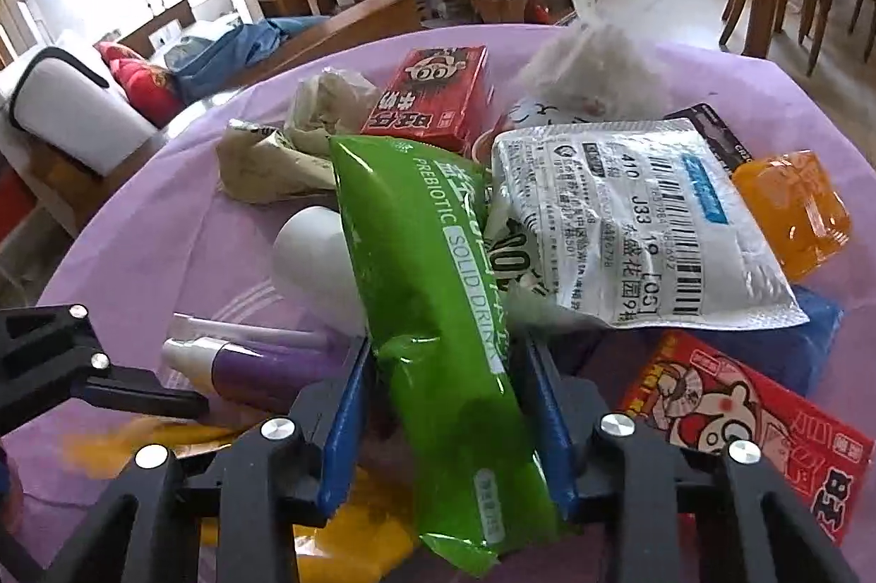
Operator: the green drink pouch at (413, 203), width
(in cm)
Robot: 3.3 cm
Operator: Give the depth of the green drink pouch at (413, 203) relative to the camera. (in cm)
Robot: 11.5 cm
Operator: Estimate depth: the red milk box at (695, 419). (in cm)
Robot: 10.6 cm
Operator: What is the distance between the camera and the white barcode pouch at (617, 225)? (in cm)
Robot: 12.8 cm
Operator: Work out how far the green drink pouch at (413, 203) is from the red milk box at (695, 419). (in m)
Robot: 0.104 m
